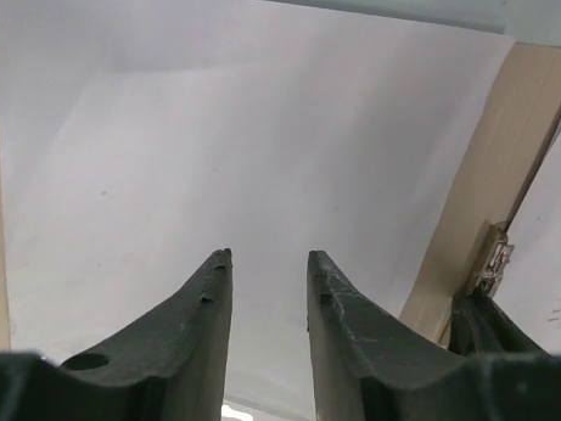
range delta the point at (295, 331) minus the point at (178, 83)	101 mm
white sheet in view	yes
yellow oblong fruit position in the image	no yellow oblong fruit visible
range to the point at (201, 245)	230 mm
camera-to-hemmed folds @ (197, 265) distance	not found
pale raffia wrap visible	no
